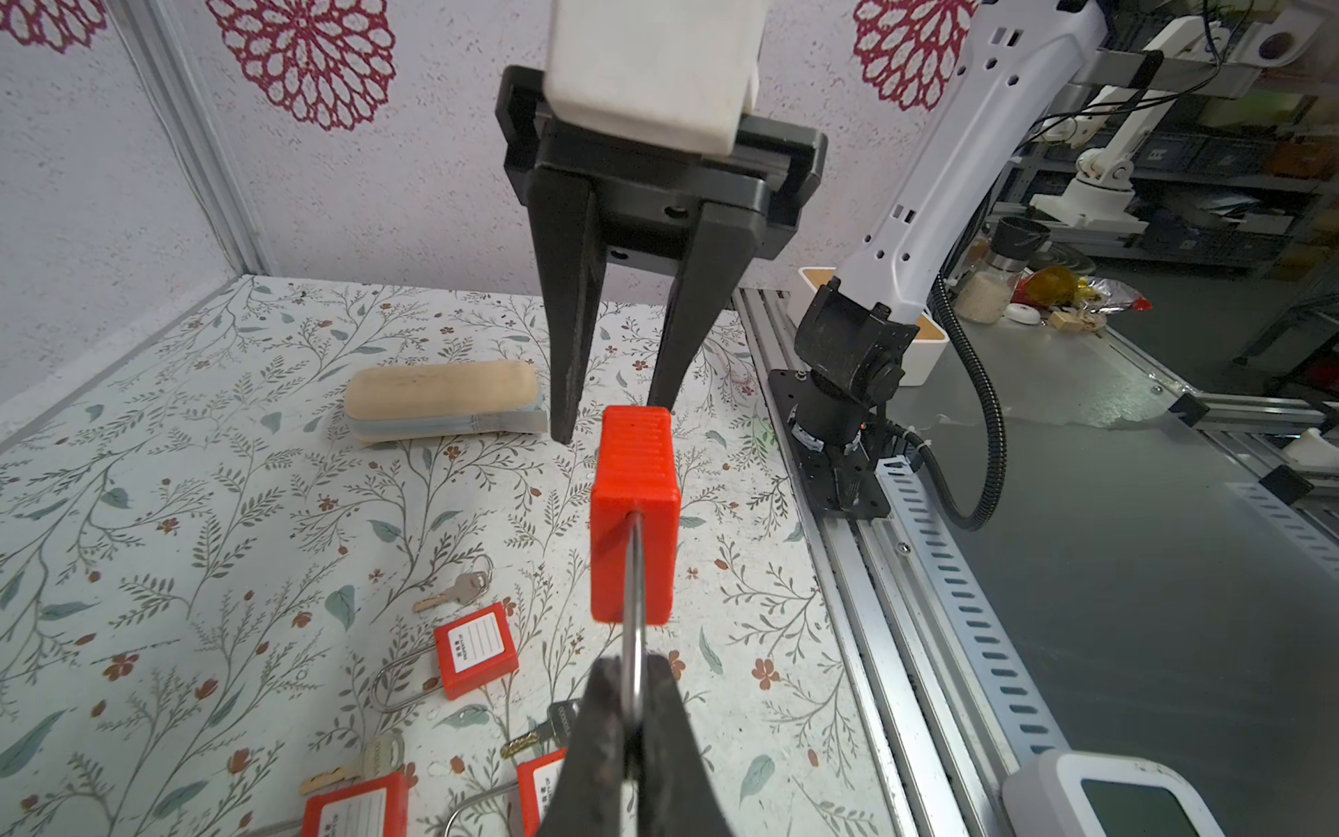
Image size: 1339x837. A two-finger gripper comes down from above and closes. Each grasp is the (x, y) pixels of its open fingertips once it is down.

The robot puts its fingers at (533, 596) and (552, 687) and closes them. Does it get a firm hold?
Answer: No

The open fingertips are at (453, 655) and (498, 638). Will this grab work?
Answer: No

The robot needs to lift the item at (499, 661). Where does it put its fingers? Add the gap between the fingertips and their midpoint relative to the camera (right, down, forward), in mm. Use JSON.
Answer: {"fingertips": [[425, 677], [527, 631]], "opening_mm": 66, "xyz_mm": [-100, 147, 310]}

